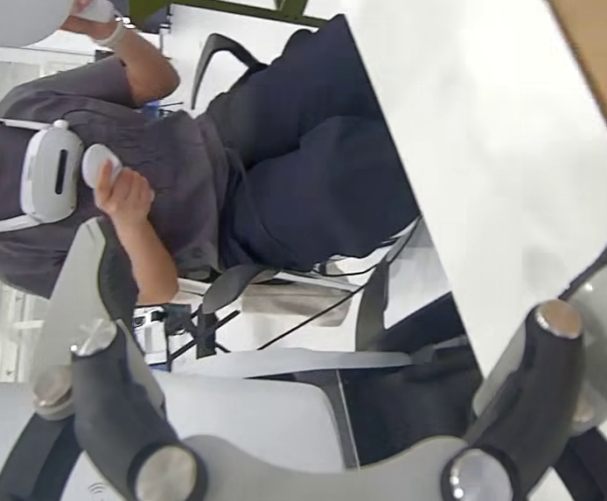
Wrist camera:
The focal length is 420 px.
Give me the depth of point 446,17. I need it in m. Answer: ~0.22 metres
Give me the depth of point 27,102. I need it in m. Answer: ~0.75 metres
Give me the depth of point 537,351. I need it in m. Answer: ~0.07 metres
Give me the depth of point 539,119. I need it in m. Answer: ~0.17 metres
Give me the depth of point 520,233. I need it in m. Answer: ~0.19 metres
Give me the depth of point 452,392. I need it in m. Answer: ~0.67 metres
